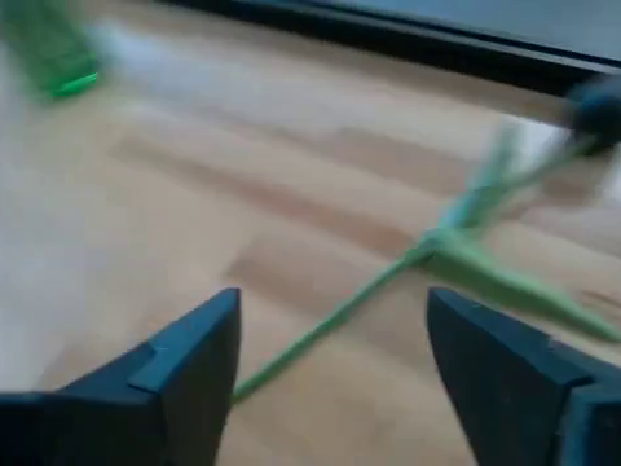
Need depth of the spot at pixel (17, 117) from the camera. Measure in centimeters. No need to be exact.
28
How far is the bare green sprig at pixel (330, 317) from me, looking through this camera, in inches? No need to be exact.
7
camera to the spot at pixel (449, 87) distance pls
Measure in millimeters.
265
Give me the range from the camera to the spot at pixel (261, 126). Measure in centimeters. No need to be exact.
26
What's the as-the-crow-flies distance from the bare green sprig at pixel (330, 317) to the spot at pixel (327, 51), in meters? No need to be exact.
0.20
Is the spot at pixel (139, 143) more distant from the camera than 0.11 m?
yes
